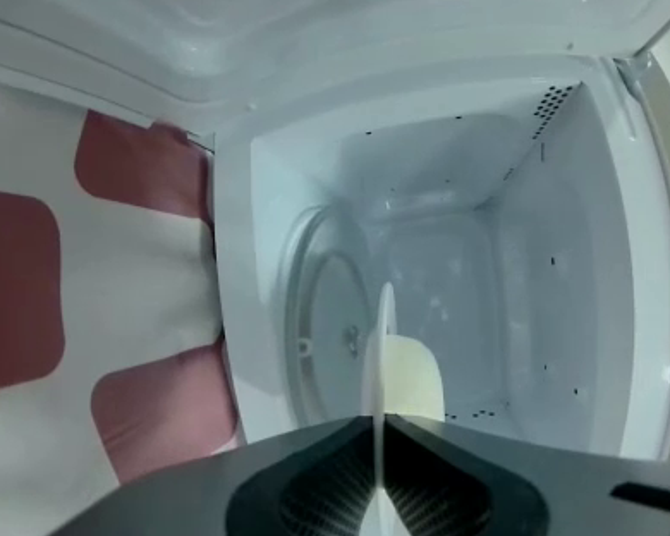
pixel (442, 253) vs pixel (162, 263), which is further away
pixel (442, 253)
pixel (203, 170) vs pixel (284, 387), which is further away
pixel (203, 170)
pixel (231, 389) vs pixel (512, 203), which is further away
pixel (512, 203)
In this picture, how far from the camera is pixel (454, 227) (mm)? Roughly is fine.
333 mm
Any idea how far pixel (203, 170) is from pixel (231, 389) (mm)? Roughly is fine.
142 mm
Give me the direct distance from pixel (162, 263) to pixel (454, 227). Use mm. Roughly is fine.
331 mm
